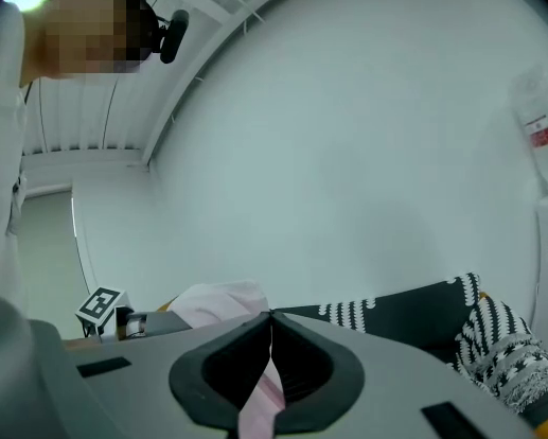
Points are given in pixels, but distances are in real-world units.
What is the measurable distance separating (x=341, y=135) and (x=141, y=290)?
212.1 cm

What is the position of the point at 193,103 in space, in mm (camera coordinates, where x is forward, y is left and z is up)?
(1300, 773, 1155)

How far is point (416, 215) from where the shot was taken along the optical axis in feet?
1.83

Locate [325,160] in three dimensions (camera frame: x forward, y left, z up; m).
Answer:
(0.754, -0.254, 0.291)

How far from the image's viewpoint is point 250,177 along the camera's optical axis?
1.01m

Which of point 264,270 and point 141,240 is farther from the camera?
point 141,240

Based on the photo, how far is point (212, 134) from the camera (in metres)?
1.17

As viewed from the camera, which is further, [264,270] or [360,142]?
[264,270]

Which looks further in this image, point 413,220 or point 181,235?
point 181,235

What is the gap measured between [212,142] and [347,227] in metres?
1.16

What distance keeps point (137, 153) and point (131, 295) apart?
1.81 meters

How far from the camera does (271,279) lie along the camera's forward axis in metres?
1.00

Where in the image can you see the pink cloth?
(266, 402)

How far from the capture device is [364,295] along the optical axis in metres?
0.70

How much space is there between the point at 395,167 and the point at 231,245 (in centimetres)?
111.2

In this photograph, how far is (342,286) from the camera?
757 mm

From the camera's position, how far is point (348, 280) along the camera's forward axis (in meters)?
0.74

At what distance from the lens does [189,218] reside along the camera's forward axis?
58.02 inches
